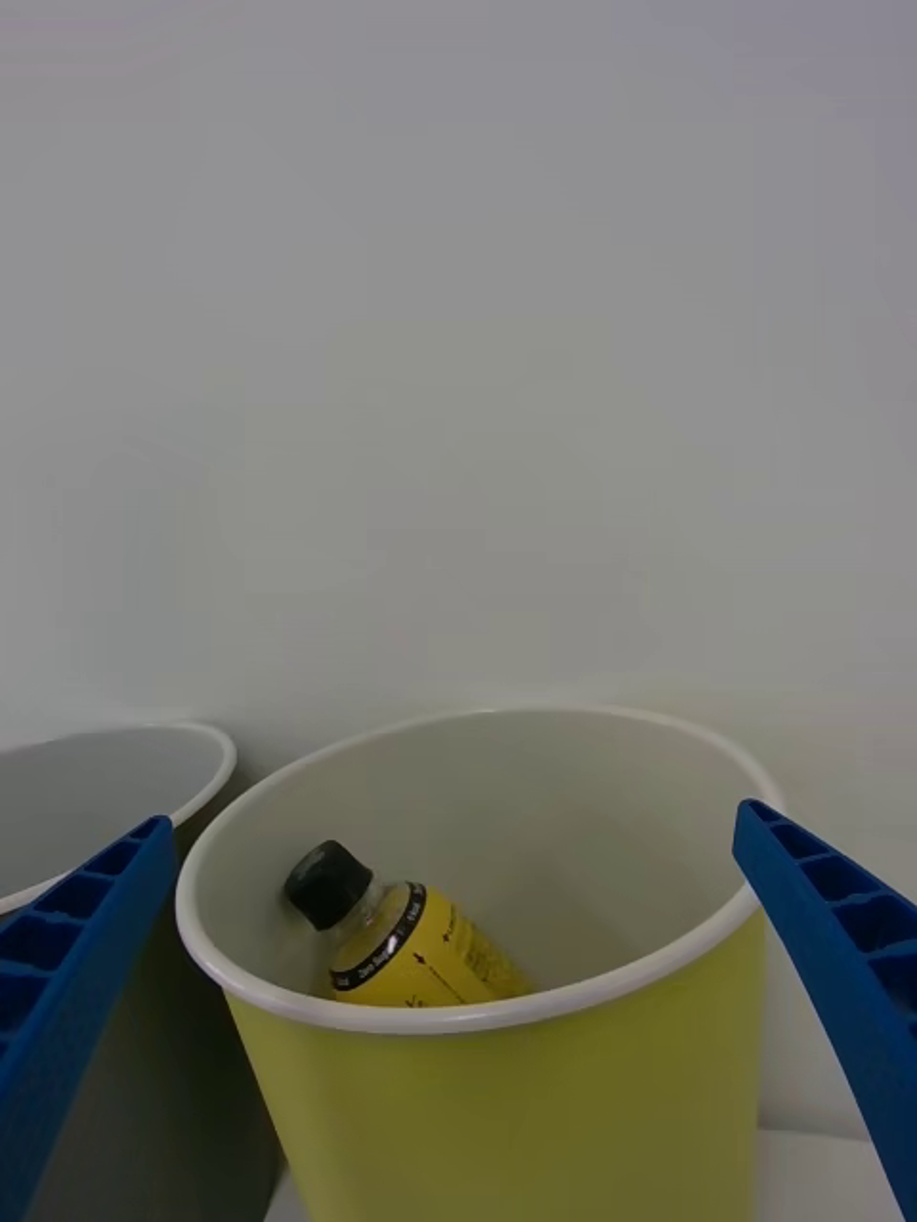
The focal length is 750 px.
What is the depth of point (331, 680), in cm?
38.8
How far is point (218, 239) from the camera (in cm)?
34.5
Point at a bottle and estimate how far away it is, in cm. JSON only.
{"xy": [411, 938], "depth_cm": 24.6}
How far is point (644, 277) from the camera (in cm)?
30.1
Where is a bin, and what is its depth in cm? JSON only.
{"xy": [516, 1100], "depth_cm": 18.3}
